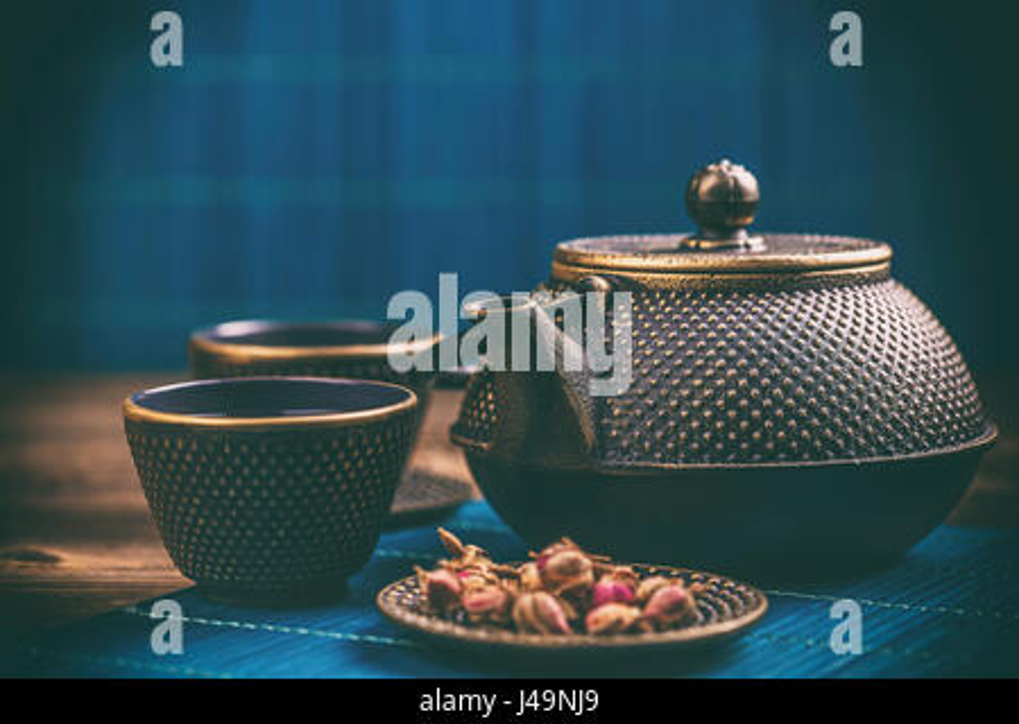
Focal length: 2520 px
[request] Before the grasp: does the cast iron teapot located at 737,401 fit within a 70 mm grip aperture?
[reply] no
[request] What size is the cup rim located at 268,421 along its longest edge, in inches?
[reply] around 3.0 in
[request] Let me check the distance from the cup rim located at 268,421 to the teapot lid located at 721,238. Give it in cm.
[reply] around 14.6 cm
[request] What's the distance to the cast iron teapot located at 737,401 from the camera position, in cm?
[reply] around 66.9 cm
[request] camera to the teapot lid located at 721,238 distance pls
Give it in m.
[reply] around 0.715 m
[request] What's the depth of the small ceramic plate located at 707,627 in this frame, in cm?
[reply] around 61.4 cm
